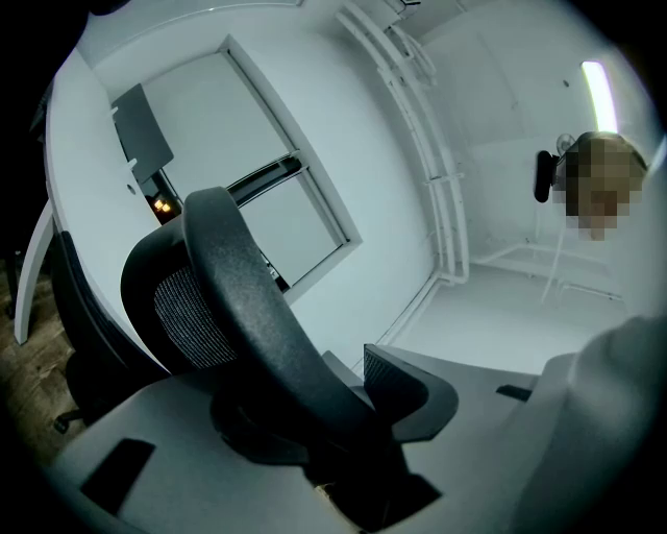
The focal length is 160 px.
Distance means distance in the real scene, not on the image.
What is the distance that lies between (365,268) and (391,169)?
0.957 metres

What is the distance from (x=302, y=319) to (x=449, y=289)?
2.004 metres

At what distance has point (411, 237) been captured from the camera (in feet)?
5.062

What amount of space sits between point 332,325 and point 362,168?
1270mm

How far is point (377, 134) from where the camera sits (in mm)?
1128

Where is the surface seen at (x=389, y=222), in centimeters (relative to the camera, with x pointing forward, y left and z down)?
(133.9, -51.2, -41.5)

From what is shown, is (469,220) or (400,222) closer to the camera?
(400,222)

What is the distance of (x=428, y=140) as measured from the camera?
3.505ft

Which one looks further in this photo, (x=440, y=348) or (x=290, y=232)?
(x=440, y=348)

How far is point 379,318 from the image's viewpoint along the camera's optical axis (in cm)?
149.2

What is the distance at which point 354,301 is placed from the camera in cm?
128.0

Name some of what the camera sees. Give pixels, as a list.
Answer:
- office chair (245, 312)

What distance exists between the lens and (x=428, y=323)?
1.689m

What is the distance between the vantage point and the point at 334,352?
126.3cm

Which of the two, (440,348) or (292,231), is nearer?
(292,231)

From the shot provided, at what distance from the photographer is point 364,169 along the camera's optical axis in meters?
1.120

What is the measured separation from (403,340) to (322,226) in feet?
5.160

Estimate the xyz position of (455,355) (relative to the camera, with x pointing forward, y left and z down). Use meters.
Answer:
(1.277, -1.294, 0.905)
